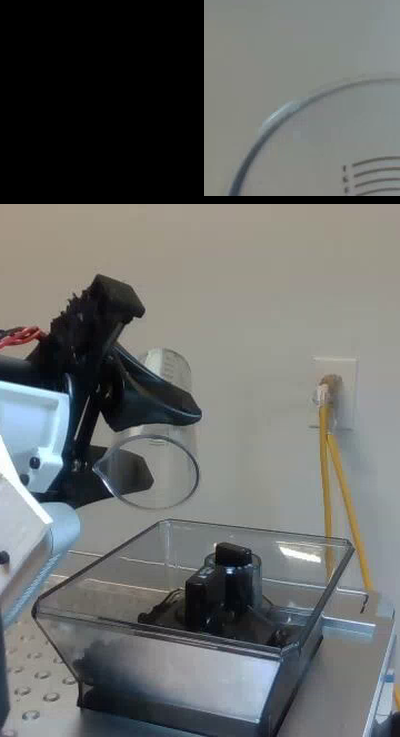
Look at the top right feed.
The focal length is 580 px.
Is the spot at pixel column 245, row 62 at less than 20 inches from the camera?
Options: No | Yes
No
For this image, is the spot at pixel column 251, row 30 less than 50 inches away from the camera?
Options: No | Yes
Yes
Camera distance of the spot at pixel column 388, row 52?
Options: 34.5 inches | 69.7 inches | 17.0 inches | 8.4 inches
34.5 inches
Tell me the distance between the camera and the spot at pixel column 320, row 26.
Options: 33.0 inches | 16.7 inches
33.0 inches
